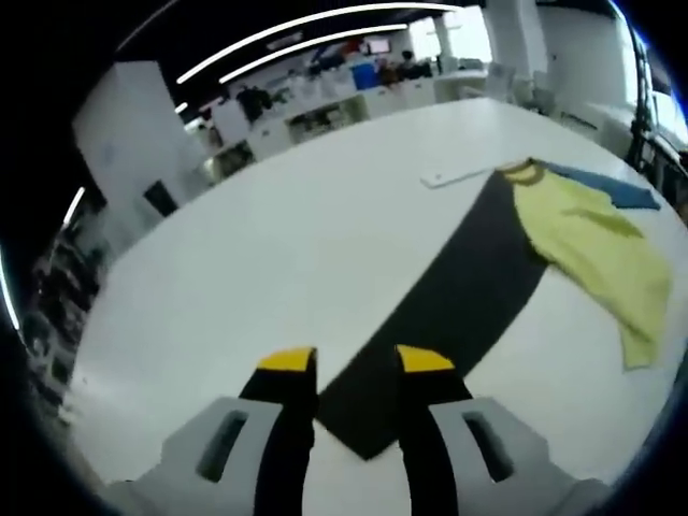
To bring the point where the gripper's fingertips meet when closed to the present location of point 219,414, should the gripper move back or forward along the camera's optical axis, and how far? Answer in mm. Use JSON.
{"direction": "back", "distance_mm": 76}

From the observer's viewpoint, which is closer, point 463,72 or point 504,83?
point 504,83

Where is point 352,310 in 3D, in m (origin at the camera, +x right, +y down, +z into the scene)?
(-0.001, 0.067, 0.258)

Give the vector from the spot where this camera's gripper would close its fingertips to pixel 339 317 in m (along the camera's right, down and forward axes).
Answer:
(-0.013, 0.026, 0.132)

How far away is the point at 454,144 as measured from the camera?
487 millimetres

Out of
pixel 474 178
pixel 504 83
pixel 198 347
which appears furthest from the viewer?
pixel 504 83

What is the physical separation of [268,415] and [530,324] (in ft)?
0.810

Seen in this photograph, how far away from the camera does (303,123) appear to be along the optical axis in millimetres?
3733

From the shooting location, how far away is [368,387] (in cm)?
19.0

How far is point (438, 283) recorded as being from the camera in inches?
9.80

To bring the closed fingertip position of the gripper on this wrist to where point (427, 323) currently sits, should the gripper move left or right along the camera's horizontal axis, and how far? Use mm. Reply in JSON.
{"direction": "right", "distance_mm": 80}

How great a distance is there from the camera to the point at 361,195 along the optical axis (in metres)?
0.422

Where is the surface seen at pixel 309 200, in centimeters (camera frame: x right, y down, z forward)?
(-9.2, -10.7, 46.6)

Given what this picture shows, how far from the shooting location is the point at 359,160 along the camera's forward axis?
53.8 cm

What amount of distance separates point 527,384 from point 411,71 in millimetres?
2618

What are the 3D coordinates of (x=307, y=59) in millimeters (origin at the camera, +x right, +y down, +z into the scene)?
(-1095, -4695, 4042)

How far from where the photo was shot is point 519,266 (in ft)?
0.739

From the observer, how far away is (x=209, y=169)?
90.41 inches

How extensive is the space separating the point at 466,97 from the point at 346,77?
3.840ft

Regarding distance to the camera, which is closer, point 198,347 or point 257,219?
point 198,347

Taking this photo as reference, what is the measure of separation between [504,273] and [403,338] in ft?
0.469

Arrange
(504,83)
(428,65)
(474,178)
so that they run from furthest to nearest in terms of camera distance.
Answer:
(428,65) > (504,83) > (474,178)

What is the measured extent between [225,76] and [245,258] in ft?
20.072

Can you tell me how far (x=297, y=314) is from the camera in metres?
0.274

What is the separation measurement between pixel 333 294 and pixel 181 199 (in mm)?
2476

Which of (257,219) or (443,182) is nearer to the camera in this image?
(443,182)

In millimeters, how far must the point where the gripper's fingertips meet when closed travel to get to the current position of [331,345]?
122
